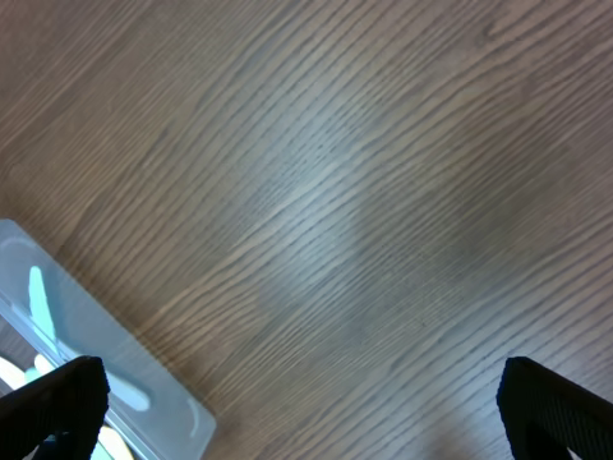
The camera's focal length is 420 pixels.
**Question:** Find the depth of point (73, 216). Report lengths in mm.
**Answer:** 393

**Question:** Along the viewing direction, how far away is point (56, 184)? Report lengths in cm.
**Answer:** 39.2

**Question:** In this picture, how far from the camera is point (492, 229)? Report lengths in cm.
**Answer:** 32.9

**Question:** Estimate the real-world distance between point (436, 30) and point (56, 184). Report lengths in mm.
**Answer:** 365

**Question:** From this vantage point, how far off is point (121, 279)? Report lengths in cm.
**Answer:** 39.3

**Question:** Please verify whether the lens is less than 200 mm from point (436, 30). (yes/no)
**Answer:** no

